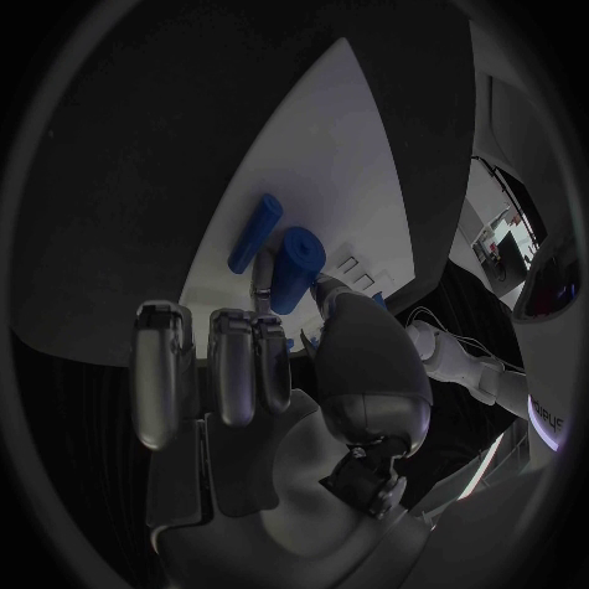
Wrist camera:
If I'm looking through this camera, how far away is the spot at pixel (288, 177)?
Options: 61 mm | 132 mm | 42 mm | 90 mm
90 mm

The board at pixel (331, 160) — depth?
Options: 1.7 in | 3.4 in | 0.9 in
3.4 in

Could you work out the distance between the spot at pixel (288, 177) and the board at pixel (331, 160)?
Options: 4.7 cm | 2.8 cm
2.8 cm

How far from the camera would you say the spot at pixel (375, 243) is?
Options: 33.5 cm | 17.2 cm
17.2 cm

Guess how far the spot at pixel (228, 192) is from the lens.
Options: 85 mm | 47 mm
85 mm

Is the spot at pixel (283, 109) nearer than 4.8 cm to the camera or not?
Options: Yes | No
No

